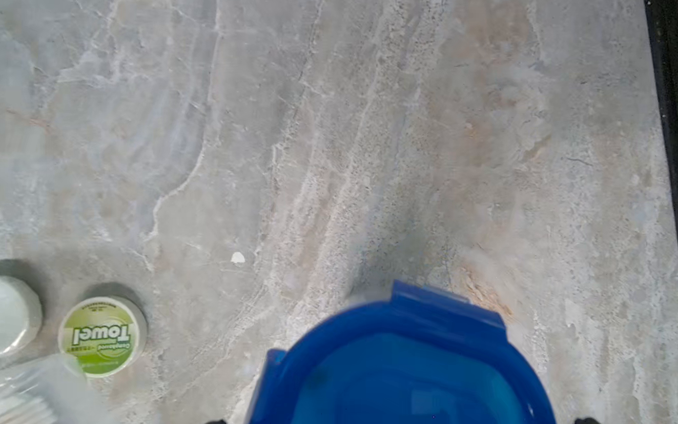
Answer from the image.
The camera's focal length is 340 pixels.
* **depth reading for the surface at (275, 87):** 10.0 inches
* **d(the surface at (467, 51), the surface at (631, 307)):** 8.6 inches
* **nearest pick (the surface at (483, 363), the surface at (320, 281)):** the surface at (483, 363)
